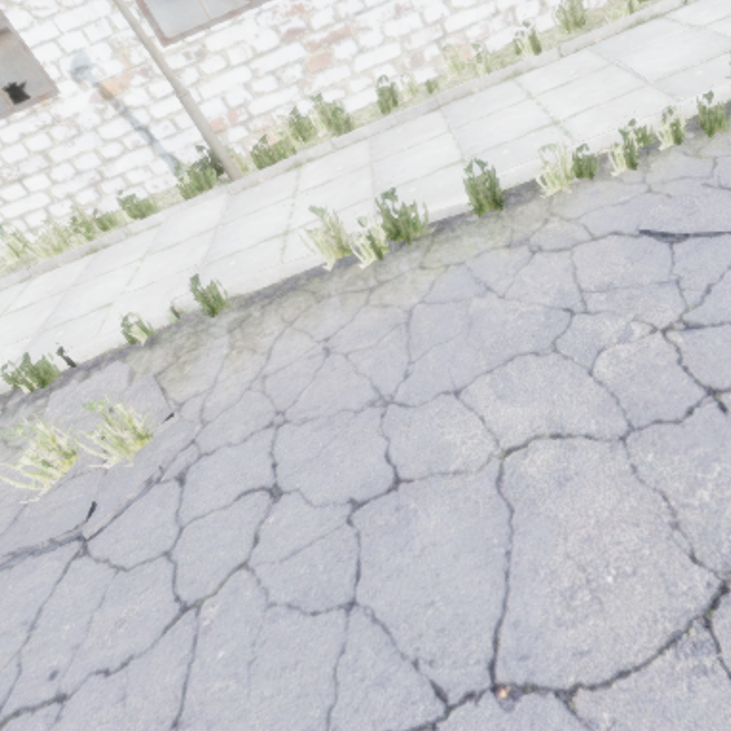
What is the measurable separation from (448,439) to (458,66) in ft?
22.5

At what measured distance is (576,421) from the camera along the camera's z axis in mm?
2974

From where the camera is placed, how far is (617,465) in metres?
2.69

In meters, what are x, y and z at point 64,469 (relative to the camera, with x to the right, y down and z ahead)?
(-2.05, 0.69, 4.74)

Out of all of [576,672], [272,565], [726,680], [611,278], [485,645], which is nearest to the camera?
[726,680]

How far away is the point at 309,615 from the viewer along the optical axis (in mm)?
2923

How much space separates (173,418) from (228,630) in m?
1.97

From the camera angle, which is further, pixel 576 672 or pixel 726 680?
pixel 576 672

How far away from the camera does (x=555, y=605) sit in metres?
2.40

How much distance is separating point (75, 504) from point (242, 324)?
1.76m

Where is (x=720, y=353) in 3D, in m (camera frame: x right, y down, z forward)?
(1.79, -0.06, 2.85)

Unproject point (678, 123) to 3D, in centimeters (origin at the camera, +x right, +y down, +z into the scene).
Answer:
(243, -188, 428)

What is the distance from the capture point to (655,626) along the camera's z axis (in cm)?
217

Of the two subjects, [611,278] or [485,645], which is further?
[611,278]

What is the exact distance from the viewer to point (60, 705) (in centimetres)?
323

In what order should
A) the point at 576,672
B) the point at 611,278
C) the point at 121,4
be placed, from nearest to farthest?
the point at 576,672 < the point at 611,278 < the point at 121,4

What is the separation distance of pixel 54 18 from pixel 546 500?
921 centimetres

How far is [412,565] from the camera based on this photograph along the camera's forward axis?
9.34ft

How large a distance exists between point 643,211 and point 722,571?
8.77 feet

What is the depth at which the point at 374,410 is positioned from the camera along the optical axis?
12.3 ft

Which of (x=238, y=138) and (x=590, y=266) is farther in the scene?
(x=238, y=138)

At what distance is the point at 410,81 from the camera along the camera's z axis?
8.86 meters

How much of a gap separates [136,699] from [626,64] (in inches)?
269
